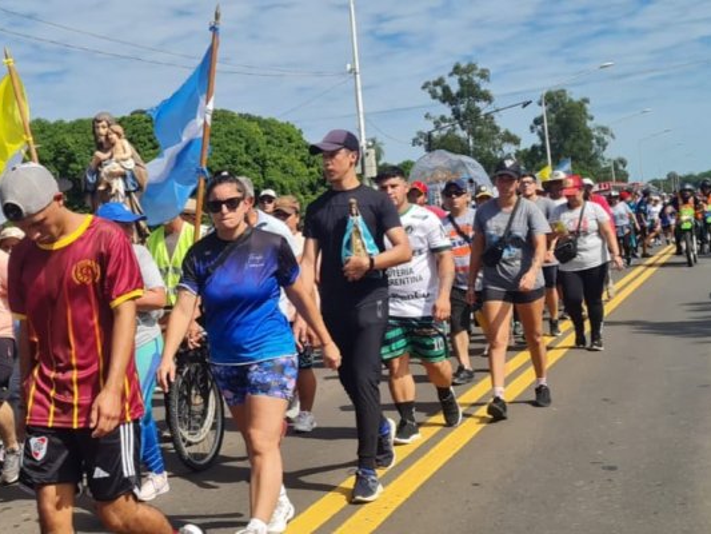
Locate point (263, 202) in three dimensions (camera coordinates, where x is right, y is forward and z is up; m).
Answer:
(-0.83, 8.62, 0.58)

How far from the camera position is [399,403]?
639 centimetres

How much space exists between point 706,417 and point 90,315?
468cm

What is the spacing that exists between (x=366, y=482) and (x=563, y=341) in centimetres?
603

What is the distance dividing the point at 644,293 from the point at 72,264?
13.2 m

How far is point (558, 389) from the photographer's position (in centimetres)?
800

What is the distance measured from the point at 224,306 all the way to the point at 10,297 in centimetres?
105

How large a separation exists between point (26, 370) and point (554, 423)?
4.05 m

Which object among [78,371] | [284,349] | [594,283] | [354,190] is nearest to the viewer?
[78,371]

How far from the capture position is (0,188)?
11.5 feet

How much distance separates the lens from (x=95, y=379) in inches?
145

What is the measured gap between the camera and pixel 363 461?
205 inches

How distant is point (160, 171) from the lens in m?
7.57

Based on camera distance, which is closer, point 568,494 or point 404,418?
point 568,494

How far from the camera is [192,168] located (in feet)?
24.8

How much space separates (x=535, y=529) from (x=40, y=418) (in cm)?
237

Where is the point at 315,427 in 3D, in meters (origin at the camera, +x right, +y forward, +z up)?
(-0.30, 7.22, -1.21)

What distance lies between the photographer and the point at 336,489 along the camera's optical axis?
549cm

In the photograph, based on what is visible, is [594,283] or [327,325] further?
[594,283]

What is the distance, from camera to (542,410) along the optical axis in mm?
7189

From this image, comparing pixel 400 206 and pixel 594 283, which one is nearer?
pixel 400 206

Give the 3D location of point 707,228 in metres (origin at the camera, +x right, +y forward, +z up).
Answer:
(8.83, 23.94, 0.95)

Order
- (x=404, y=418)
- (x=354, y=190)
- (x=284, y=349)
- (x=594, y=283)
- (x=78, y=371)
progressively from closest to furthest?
(x=78, y=371)
(x=284, y=349)
(x=354, y=190)
(x=404, y=418)
(x=594, y=283)
